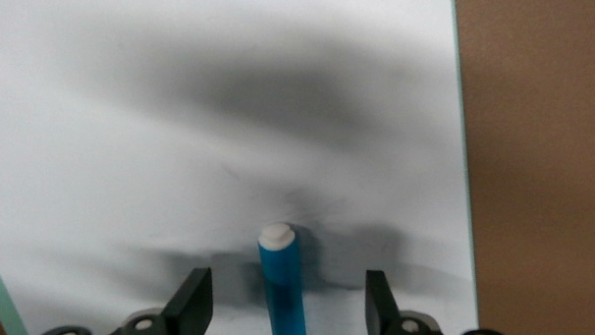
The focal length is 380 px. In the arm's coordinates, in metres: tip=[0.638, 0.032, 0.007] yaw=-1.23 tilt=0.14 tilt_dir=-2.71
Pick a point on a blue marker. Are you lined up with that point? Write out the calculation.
Blue marker: pixel (285, 306)
Spot straight below the gripper: (291, 288)
Gap right in the picture ~ -0.002 m
Gap up in the picture ~ -0.007 m
Picture right, in the arm's axes = (cos(yaw), sin(yaw)) = (cos(-1.23), sin(-1.23)) = (0.334, -0.942)
Picture up, in the arm's axes = (-sin(yaw), cos(yaw)) = (0.942, 0.334)
Move = gap right * picture right + gap up * picture up = -0.002 * (0.334, -0.942) + (-0.007) * (0.942, 0.334) = (-0.007, 0.000) m
New position = tip + move = (0.638, 0.032) + (-0.007, 0.000) = (0.631, 0.032) m
Length of the move = sqrt((-0.007)**2 + 0.000**2) = 0.007 m
Lined up (within 0.02 m)? 0.007 < 0.02, so yes
